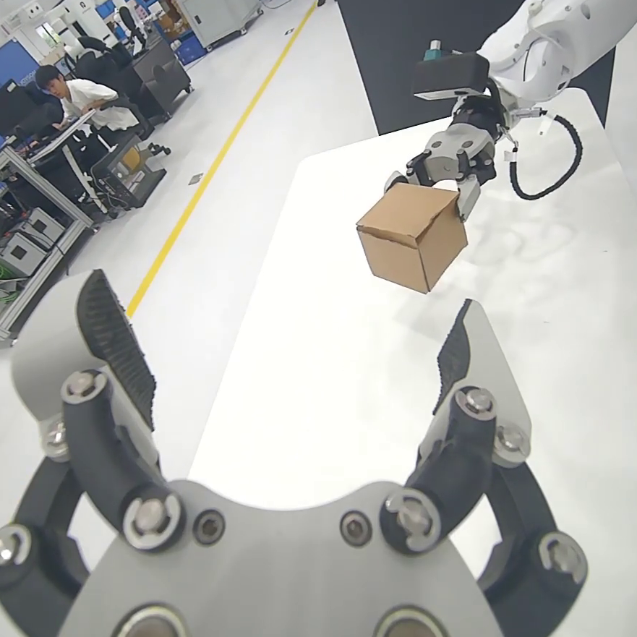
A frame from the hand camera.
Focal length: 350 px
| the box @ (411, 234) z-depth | 13.4 in. |
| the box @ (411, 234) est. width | 4.2 in. |
